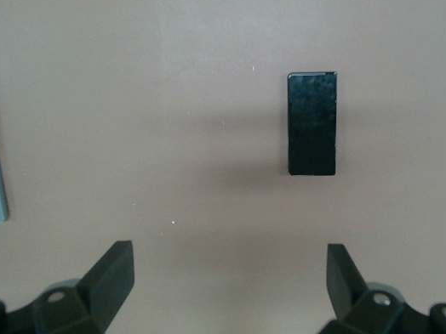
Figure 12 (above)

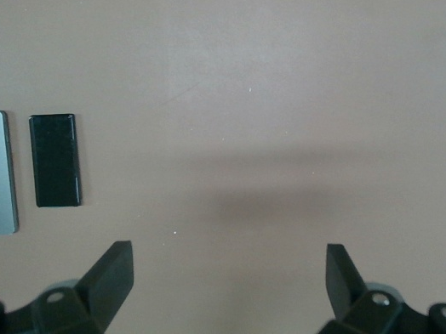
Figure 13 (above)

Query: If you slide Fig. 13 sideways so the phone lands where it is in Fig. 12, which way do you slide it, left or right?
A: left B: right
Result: B
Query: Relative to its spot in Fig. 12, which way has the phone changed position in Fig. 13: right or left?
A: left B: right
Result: A
